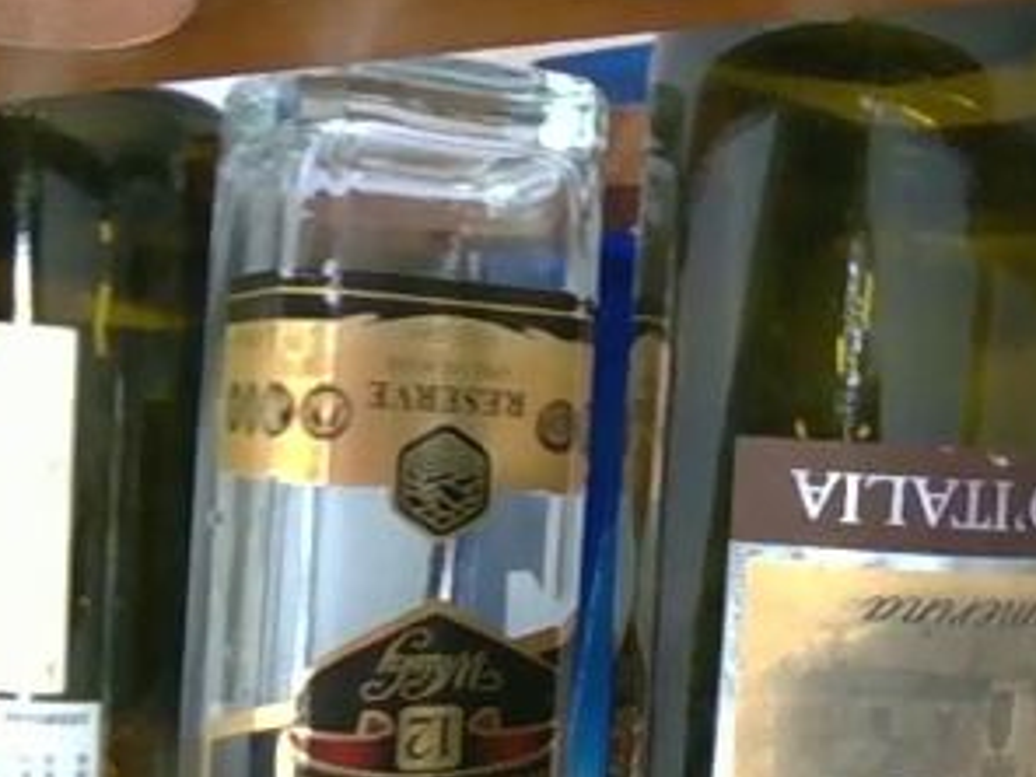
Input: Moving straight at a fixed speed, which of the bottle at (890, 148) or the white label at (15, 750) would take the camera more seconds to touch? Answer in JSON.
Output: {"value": "the white label"}
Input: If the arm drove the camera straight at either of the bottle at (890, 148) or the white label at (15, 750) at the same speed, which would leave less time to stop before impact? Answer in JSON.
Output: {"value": "the bottle"}
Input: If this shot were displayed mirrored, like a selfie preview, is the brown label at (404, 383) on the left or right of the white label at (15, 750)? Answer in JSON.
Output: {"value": "left"}
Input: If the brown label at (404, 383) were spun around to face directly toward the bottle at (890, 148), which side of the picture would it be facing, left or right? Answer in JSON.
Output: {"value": "right"}
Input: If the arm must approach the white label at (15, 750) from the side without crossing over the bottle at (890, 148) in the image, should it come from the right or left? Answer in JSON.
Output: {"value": "left"}
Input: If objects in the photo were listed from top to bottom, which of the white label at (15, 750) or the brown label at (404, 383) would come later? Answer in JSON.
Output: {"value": "the white label"}
